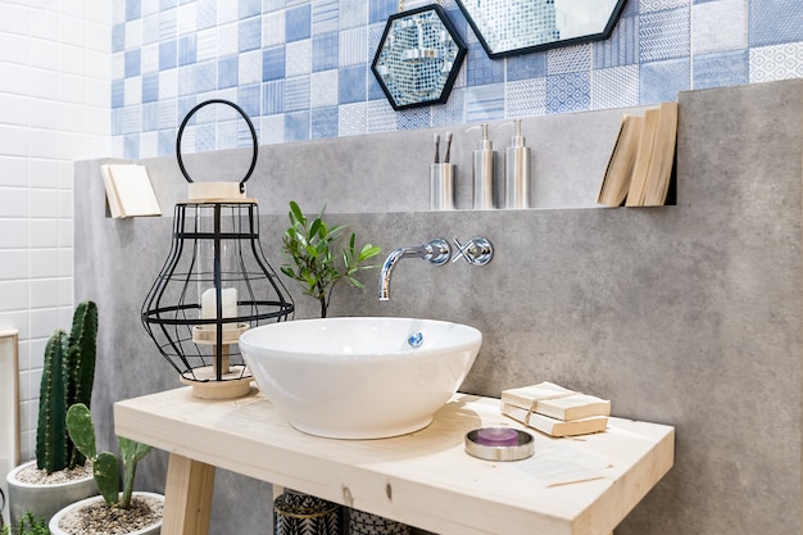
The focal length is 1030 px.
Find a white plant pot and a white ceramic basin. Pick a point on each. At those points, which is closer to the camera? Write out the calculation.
White plant pot: pixel (44, 495), depth ≈ 238.7 cm
White ceramic basin: pixel (361, 371), depth ≈ 157.9 cm
Compare the depths: 157.9 < 238.7
Closer to the camera: white ceramic basin
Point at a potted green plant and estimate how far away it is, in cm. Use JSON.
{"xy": [50, 431], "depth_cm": 245.6}
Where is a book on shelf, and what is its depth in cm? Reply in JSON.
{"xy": [642, 159], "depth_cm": 171.7}
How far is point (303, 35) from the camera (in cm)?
231.3
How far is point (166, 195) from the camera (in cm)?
256.0
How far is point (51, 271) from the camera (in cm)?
267.1
